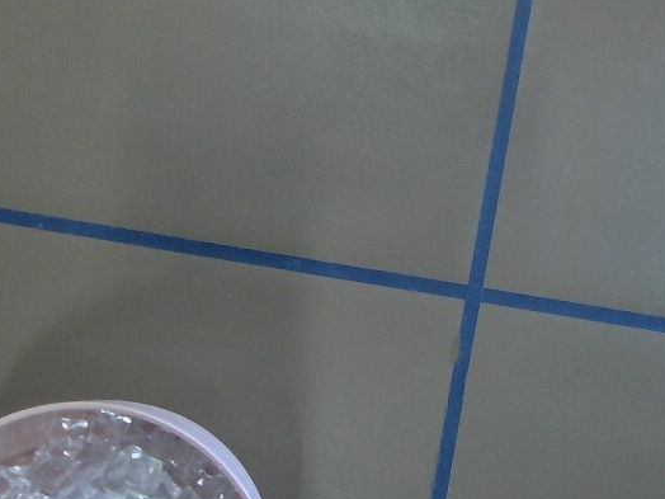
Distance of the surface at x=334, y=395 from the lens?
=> Somewhere near 38.8 cm.
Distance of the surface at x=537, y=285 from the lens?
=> Somewhere near 38.4 cm.
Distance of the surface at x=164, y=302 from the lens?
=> Somewhere near 39.4 cm.
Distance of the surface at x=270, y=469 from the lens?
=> Somewhere near 38.8 cm.
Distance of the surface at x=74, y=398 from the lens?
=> Somewhere near 39.5 cm.
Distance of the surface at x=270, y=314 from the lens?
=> Somewhere near 39.1 cm.
